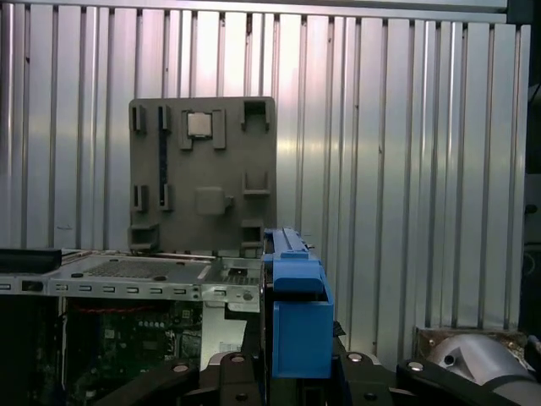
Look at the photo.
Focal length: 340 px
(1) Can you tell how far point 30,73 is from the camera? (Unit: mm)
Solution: 481 millimeters.
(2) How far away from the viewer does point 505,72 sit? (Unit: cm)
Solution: 49.5 centimeters.
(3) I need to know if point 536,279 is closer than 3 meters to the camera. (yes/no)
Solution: Yes.
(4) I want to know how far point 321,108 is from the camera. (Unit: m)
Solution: 0.490 meters.
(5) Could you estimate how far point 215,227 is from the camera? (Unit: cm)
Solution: 48.2 centimeters.
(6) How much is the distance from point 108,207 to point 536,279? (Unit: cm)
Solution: 151.5 centimeters.
